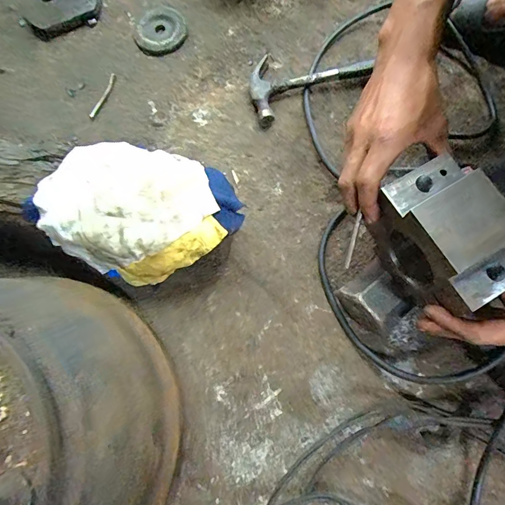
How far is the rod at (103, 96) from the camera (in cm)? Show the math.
Opposite edges: (116, 75), (91, 120)
Real size ≈ 7.5 cm
Size in pixels = √((116 − 91)² + (120 − 75)²) = 51 px
Focal length ≈ 360 px
Distance = focal length × real size ÷ size in pixels = 360 × 7.5 ÷ 51 = 52.9 cm
